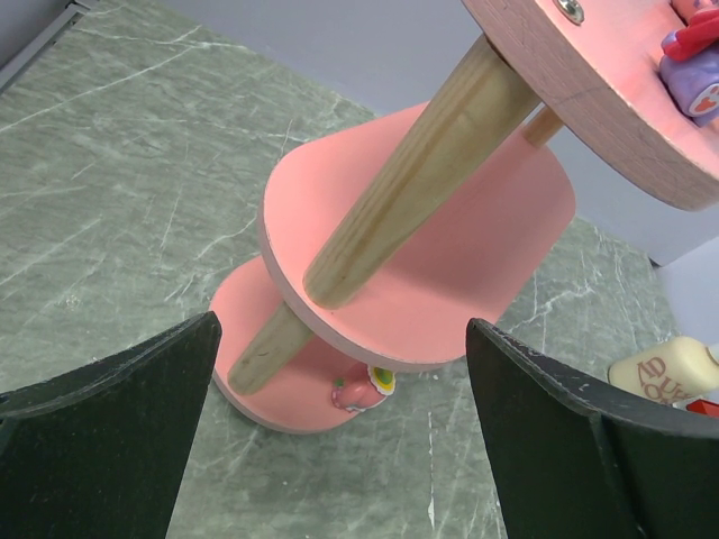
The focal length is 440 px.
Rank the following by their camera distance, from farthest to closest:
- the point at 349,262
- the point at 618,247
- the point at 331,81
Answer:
the point at 618,247 → the point at 331,81 → the point at 349,262

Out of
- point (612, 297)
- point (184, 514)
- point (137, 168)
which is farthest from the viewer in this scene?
point (612, 297)

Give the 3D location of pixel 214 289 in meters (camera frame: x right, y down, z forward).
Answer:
(-0.141, 0.016, 0.431)

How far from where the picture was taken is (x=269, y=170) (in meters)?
0.550

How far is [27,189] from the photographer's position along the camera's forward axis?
395 mm

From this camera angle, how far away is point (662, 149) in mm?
127

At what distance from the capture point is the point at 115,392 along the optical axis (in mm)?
88

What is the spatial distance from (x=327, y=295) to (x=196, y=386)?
0.356ft

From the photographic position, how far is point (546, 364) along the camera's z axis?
0.327 ft

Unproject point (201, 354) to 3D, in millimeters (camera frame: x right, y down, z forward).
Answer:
(-48, 25, 135)

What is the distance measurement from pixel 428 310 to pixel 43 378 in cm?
29.2

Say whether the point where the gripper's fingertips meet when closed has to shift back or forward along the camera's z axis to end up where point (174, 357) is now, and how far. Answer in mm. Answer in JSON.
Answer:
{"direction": "back", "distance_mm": 33}

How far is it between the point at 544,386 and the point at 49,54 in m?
0.612

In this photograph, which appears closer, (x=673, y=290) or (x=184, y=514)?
(x=184, y=514)

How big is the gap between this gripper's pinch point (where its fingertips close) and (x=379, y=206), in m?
0.060

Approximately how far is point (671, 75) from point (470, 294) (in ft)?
0.567

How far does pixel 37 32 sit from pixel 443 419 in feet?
2.082

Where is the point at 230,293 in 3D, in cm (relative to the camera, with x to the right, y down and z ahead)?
(-11.7, 1.9, 40.4)

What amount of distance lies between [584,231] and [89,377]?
37.16 inches

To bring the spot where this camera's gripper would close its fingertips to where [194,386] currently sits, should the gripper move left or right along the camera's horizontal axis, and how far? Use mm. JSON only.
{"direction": "left", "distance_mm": 43}

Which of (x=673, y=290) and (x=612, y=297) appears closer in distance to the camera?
(x=612, y=297)

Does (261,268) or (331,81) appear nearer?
(261,268)

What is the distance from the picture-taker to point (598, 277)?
803 millimetres

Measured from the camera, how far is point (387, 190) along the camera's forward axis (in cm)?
17.9

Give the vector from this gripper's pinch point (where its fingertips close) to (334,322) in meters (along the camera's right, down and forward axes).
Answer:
(-0.007, 0.009, 0.088)

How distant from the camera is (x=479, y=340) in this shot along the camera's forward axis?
13.1cm

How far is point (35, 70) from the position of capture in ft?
1.528
